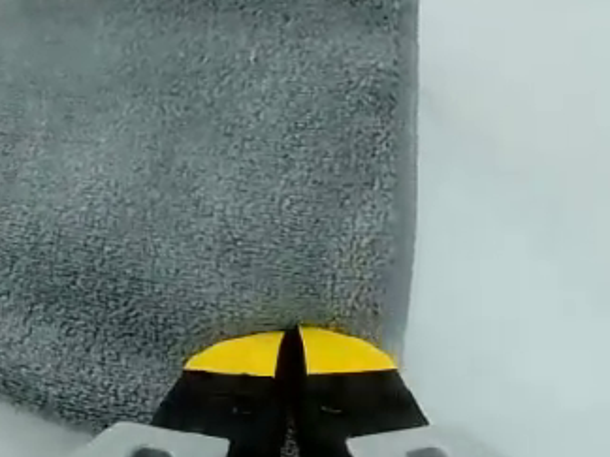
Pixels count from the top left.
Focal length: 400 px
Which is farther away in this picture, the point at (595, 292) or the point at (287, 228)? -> point at (595, 292)
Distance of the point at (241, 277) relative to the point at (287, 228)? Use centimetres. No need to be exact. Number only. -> 2
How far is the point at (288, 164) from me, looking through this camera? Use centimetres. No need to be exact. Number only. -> 13
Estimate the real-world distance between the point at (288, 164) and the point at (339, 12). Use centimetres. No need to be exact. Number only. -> 6
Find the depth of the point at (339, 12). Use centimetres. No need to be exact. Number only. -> 13
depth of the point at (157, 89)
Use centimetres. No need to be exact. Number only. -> 13
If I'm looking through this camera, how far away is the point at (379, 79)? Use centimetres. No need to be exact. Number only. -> 13
